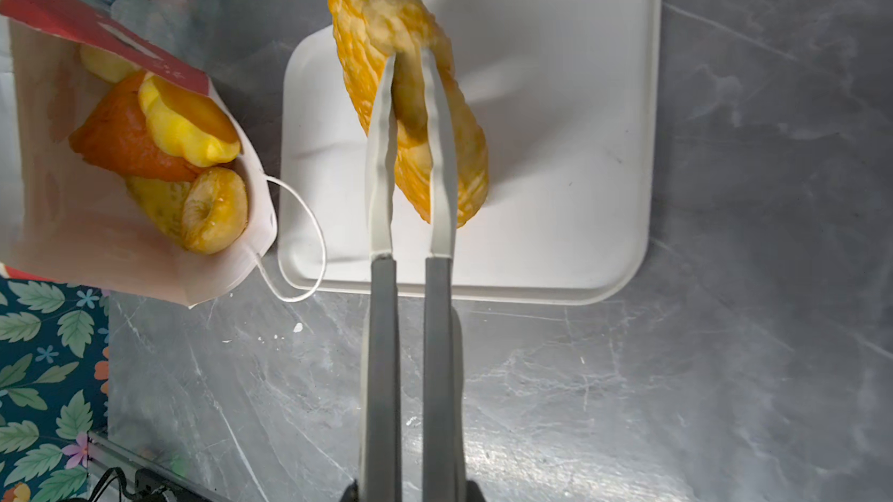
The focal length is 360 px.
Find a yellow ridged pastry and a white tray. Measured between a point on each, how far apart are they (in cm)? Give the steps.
Yellow ridged pastry: at (190, 127), depth: about 31.8 cm
White tray: at (557, 51), depth: about 22.8 cm
Gap in the image plane: about 28.7 cm
Depth gap = 31.8 - 22.8 = 9.0 cm
Straight-line distance = sqrt(gap in the image plane^2 + depth gap^2) = sqrt(28.7^2 + 9.0^2) = 30.1 cm
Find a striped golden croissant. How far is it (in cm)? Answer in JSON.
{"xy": [382, 18], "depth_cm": 15.0}
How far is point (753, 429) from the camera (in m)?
0.18
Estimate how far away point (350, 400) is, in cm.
32.0
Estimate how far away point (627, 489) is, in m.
0.21
